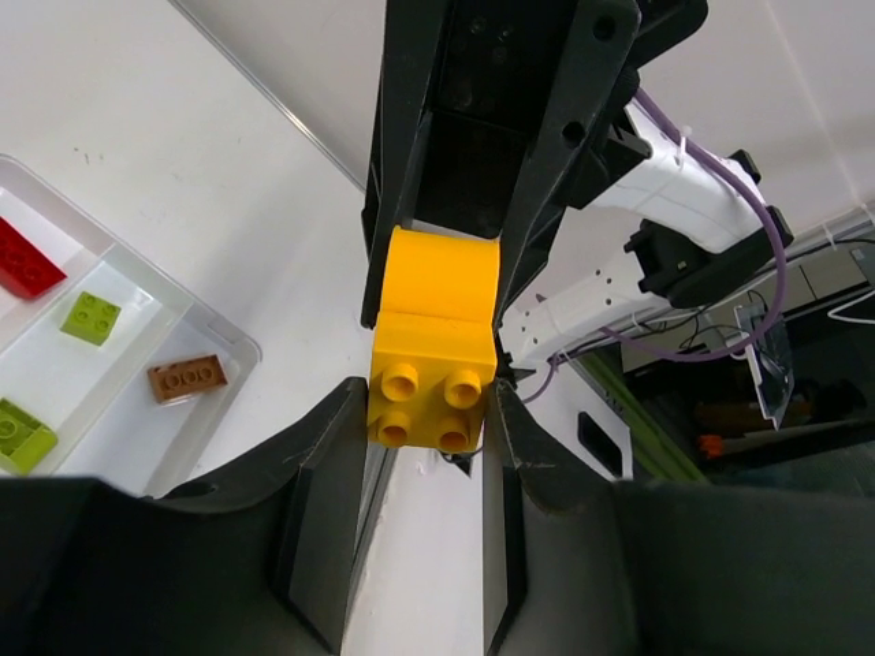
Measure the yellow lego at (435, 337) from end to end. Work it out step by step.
Real size ≈ 5.9 cm
Edges: (425, 446), (446, 238)
Apparent size = sqrt((446 - 425)^2 + (446 - 238)^2) = 209 px
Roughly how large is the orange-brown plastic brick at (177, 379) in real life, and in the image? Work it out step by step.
Real size ≈ 6.3 cm
Edges: (152, 386), (221, 368)
Apparent size = sqrt((221 - 152)^2 + (386 - 368)^2) = 71 px
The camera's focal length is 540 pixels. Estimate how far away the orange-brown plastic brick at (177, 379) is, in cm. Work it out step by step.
Depth = focal length * real size / apparent size = 540 * 6.3 / 71 = 47.9 cm
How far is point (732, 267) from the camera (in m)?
0.47
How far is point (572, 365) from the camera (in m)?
1.13
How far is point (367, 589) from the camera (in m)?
0.54
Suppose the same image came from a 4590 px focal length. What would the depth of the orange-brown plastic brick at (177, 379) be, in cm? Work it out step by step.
Depth = focal length * real size / apparent size = 4590 * 6.3 / 71 = 407.3 cm
